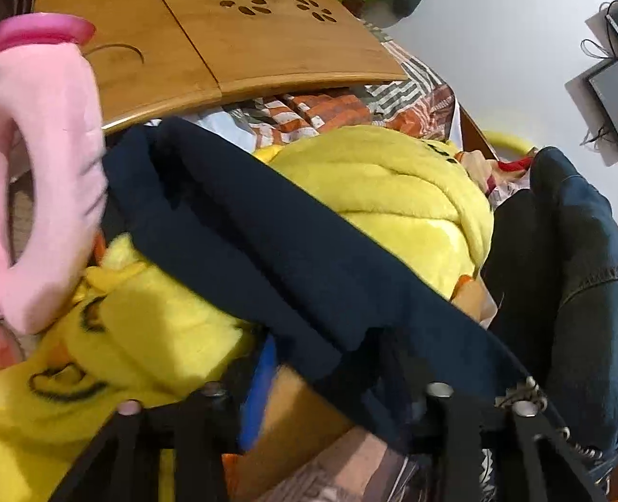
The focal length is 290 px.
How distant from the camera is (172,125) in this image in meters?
0.127

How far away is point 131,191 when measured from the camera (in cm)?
11.6

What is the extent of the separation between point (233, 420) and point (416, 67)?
81.8cm

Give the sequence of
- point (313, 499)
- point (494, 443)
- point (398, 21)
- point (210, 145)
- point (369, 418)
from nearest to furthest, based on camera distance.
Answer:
point (494, 443) → point (313, 499) → point (369, 418) → point (210, 145) → point (398, 21)

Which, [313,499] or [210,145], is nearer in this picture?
[313,499]

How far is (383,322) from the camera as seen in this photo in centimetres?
11.0

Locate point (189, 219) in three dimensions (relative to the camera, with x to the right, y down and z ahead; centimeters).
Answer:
(-5.1, -1.4, 11.6)

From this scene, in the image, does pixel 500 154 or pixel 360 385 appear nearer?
pixel 360 385

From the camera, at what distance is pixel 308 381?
10.2 centimetres

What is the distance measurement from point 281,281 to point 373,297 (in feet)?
0.119

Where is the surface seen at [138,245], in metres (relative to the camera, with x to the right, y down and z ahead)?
(-0.070, -0.003, 0.104)

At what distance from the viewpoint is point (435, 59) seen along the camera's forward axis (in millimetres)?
1044

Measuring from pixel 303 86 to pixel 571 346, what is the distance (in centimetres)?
32.6

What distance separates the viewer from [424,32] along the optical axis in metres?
0.992

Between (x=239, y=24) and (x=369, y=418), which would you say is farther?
(x=239, y=24)

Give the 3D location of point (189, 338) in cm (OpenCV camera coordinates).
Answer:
(-4.4, 3.1, 9.6)

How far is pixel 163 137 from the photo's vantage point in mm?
126

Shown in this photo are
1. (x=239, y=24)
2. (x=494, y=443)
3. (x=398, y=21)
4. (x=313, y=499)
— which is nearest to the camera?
(x=494, y=443)

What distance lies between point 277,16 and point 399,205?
0.305m

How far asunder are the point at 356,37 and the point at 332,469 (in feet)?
1.643

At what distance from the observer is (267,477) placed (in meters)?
0.078

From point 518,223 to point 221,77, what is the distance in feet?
0.926

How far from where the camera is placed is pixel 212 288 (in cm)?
10.6
